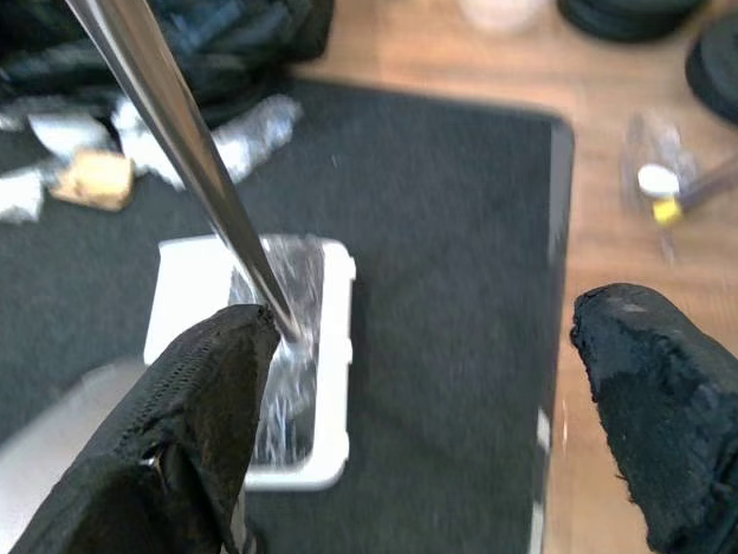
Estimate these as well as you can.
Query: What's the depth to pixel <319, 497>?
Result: Around 19.6 in.
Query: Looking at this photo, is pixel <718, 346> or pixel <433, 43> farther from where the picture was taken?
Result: Pixel <433, 43>.
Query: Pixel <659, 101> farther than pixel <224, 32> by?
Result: Around 5.7 in.
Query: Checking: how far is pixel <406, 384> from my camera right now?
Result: Around 21.1 in.
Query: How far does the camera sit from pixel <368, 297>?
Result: Around 22.5 in.
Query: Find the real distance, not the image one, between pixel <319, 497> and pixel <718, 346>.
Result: Around 19.2 in.
